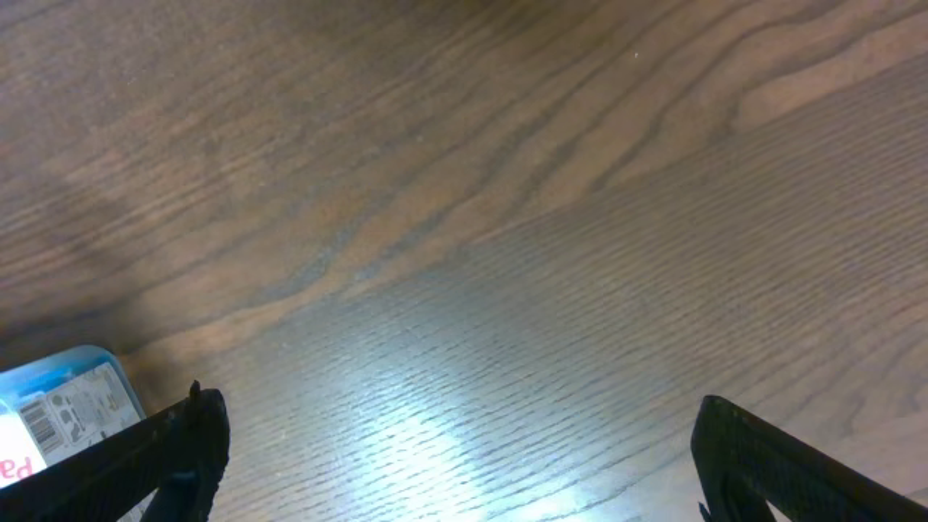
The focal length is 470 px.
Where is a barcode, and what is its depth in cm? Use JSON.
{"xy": [34, 413], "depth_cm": 20.7}
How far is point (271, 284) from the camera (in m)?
0.25
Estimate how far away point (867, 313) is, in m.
0.25
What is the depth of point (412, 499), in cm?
26.9
